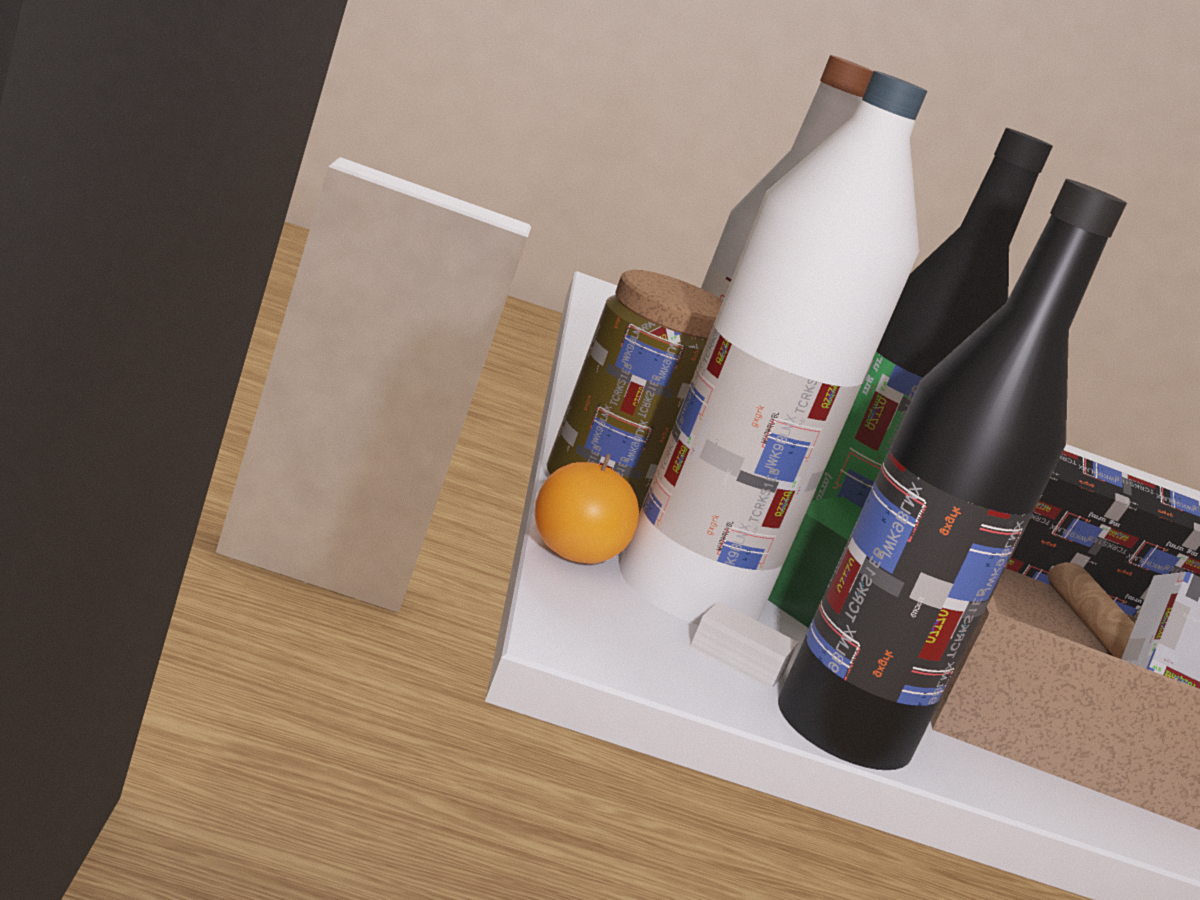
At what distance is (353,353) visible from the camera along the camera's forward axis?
222.9 centimetres

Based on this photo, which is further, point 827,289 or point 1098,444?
point 1098,444

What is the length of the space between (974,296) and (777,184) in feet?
0.558

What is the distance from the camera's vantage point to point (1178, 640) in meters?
0.869

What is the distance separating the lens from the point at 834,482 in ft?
3.177

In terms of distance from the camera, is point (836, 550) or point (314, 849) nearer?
point (836, 550)

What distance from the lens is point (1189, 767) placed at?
83.4 cm

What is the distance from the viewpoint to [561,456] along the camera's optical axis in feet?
3.178

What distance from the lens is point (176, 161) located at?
100.0cm

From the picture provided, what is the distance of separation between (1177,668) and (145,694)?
1159 mm

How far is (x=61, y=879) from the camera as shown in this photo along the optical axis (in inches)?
60.36

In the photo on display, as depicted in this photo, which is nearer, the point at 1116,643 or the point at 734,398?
the point at 734,398

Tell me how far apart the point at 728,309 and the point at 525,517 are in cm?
20.2

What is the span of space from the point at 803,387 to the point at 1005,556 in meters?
0.140

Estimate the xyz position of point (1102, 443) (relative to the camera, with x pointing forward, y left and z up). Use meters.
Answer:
(4.469, -1.461, 0.019)

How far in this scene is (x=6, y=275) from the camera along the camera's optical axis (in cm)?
74.3

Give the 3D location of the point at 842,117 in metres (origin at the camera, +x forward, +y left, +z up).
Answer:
(0.975, -0.154, 0.211)
